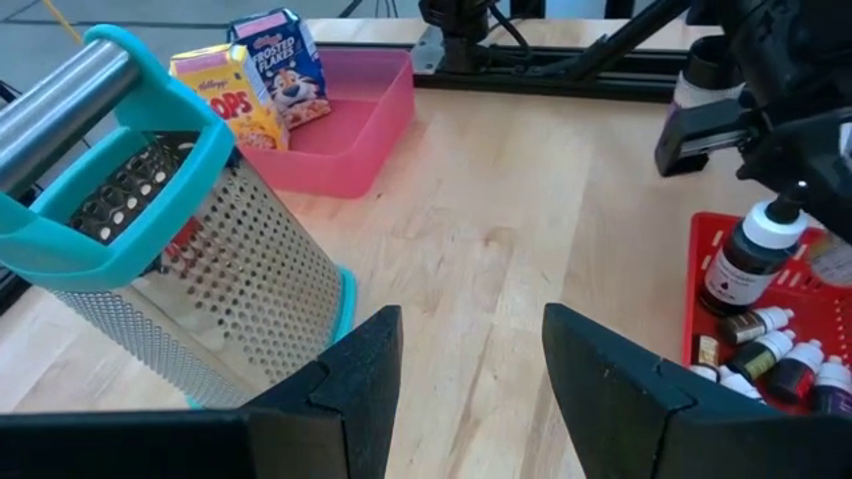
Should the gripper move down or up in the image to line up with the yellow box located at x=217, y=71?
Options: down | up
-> up
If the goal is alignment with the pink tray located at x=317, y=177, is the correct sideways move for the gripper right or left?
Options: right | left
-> left
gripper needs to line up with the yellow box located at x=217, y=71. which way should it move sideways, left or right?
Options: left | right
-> left
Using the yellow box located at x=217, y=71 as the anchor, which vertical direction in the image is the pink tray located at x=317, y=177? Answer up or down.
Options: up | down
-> down
